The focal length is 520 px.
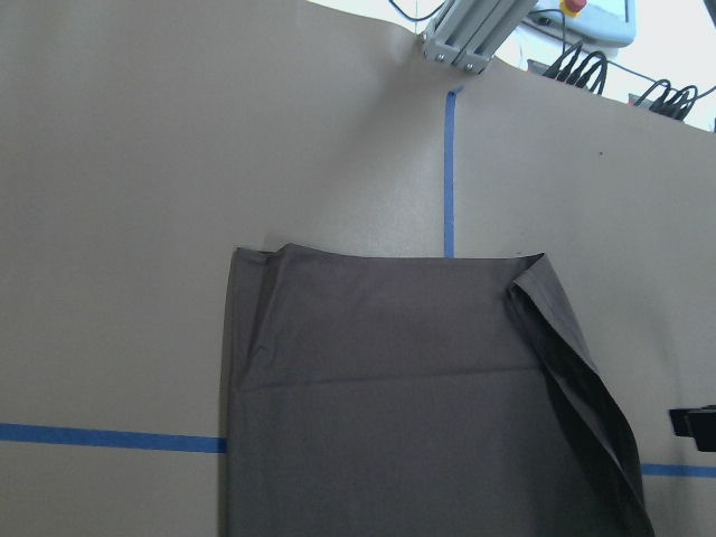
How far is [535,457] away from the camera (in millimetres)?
432

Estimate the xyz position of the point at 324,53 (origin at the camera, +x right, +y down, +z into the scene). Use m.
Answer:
(-0.031, -0.203, 0.484)

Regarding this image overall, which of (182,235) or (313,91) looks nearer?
(182,235)

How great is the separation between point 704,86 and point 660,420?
636mm

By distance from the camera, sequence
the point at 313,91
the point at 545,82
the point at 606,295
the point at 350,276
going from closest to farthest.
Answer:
the point at 350,276, the point at 313,91, the point at 606,295, the point at 545,82

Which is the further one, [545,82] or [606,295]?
[545,82]

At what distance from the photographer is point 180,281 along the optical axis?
38.0 centimetres

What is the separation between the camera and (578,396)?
459 millimetres

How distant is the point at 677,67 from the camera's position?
0.837 m

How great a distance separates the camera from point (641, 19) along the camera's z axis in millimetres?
843

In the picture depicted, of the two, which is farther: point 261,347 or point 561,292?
point 561,292

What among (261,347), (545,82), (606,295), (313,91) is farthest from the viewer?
(545,82)

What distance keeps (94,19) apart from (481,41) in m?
0.339

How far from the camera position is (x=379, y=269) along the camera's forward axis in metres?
0.437

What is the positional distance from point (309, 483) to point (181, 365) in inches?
4.81

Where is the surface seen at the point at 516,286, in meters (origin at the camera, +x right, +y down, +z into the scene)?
(0.144, 0.014, 0.475)

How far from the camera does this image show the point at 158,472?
33.9 centimetres

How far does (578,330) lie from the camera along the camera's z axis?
48.4cm

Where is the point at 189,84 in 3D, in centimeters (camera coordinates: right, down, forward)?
(-13.9, -15.4, 42.9)

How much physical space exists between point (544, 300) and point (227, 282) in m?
0.283

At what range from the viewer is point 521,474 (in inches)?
16.68

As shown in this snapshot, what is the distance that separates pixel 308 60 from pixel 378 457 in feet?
1.140

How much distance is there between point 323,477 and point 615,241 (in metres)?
0.379
